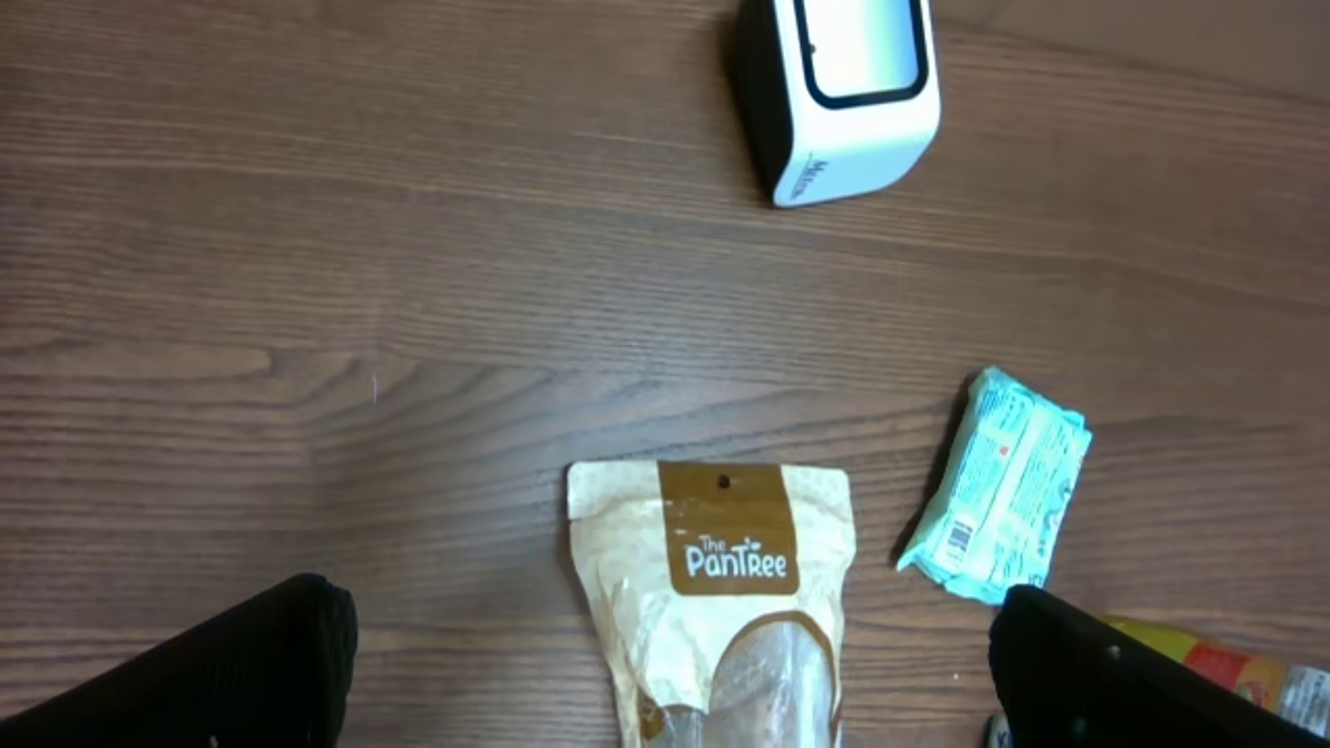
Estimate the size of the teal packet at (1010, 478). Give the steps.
Real size ~ 11.8 cm
Opposite edges: (962, 594), (1043, 399)
Size in pixels = sqrt((1043 - 962)**2 + (594 - 399)**2) = 211 px
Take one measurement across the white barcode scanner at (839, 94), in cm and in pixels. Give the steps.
Real size ~ 10.5 cm
Opposite edges: (740, 106), (936, 84)
Size in pixels = sqrt((936 - 740)**2 + (106 - 84)**2) = 197 px
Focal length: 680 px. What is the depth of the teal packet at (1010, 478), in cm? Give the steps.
Distance from the camera = focal length * real size / size in pixels = 680 * 11.8 / 211 = 38.0 cm
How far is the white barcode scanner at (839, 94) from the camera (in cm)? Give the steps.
Distance from the camera = focal length * real size / size in pixels = 680 * 10.5 / 197 = 36.2 cm
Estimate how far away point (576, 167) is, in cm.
36.8
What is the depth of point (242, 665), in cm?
7.4
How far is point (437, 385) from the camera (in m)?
0.330
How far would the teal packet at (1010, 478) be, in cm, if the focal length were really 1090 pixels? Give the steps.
Distance from the camera = focal length * real size / size in pixels = 1090 * 11.8 / 211 = 61.0 cm
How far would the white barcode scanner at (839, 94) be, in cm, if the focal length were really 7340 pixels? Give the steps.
Distance from the camera = focal length * real size / size in pixels = 7340 * 10.5 / 197 = 391.2 cm
